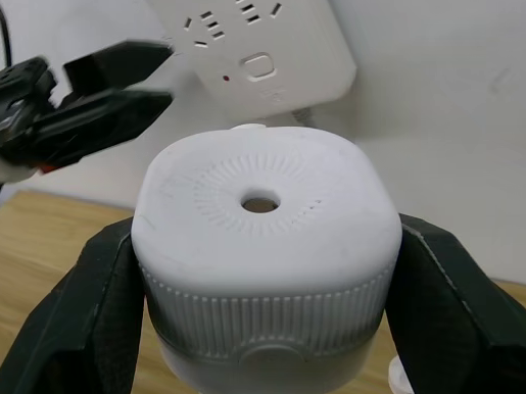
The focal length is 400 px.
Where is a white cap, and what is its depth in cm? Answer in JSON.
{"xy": [267, 300], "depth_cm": 6.8}
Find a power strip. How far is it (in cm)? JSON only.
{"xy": [241, 4], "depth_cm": 19.8}
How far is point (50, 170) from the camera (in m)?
0.23
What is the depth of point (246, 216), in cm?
8.0
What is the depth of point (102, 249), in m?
0.08
